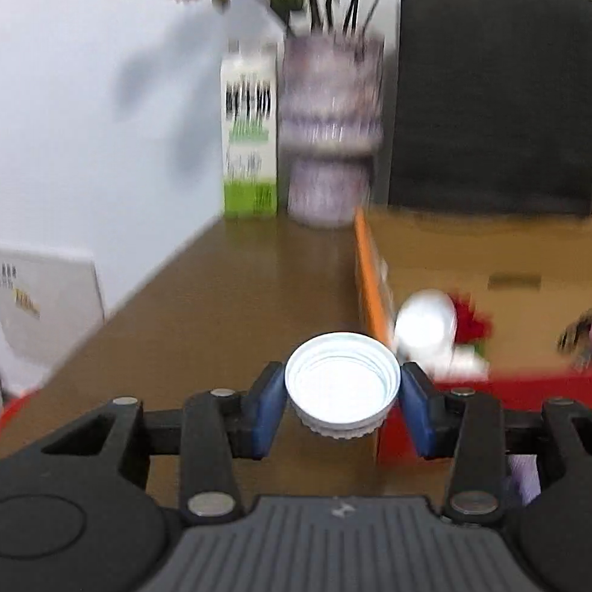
Q: If the cardboard box near (530, 273) swapped spots with whatever lies at the centre of the frame, would the cardboard box near (530, 273) head right or left?
A: left
Q: Viewed in portrait after a clockwise quarter-turn, does the cardboard box near (530, 273) lie toward the top or bottom?
A: bottom
